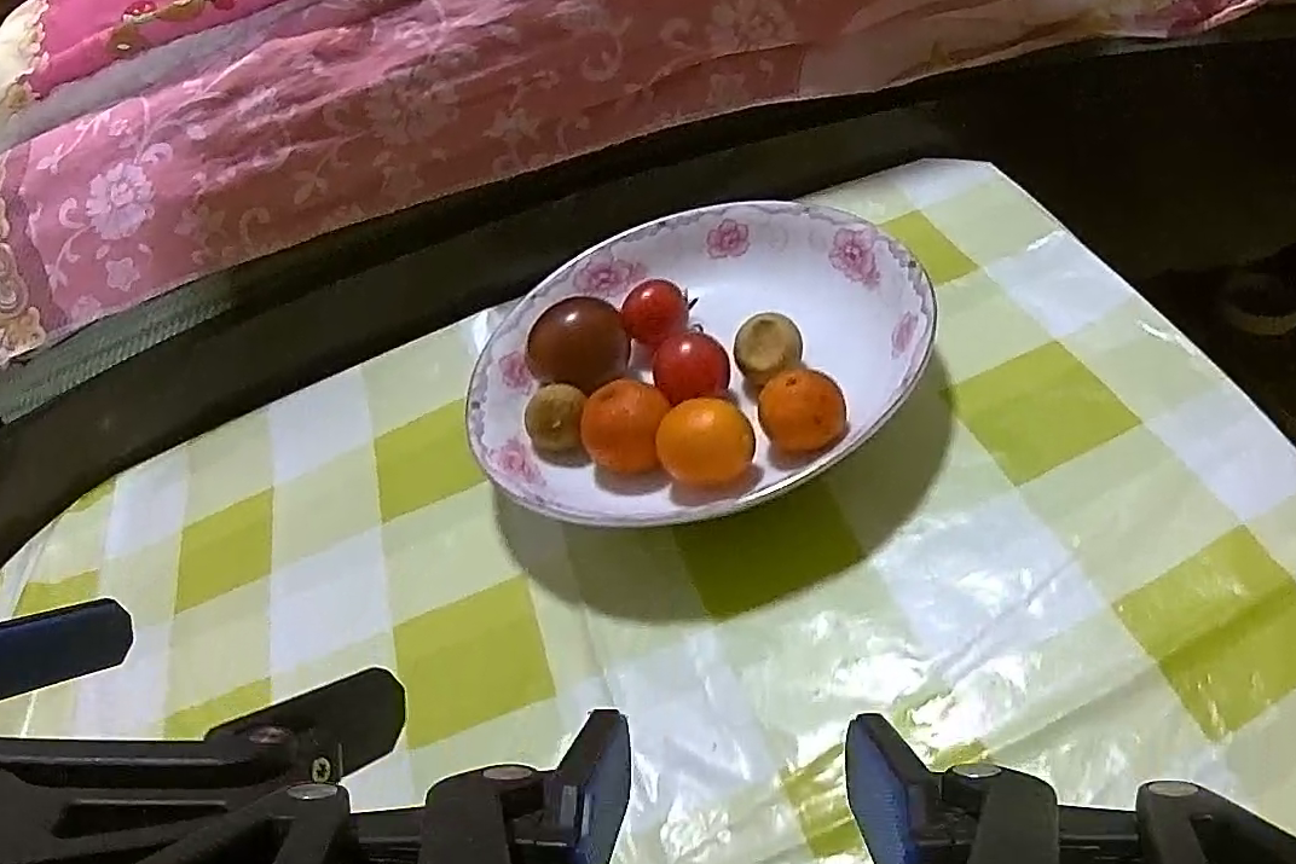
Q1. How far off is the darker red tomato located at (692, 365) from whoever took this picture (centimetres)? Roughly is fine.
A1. Somewhere near 33 cm.

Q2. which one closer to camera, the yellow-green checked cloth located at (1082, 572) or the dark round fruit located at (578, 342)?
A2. The nearer one is the yellow-green checked cloth.

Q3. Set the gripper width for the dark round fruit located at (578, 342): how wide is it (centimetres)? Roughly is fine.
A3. 4 cm

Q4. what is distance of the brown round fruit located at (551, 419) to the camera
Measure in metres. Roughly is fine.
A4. The brown round fruit located at (551, 419) sits about 0.33 m away.

